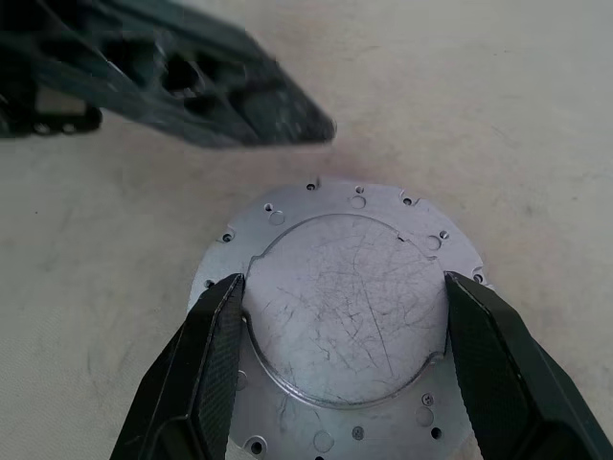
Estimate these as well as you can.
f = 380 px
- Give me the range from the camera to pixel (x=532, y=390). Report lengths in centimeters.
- 6.3 cm.
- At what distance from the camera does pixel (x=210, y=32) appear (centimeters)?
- 6.7 cm.
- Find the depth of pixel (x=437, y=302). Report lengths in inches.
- 3.9 in.
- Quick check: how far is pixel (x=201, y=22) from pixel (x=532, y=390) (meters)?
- 0.086 m.
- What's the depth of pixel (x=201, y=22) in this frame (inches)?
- 2.6 in.
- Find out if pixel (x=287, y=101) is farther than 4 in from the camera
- No.
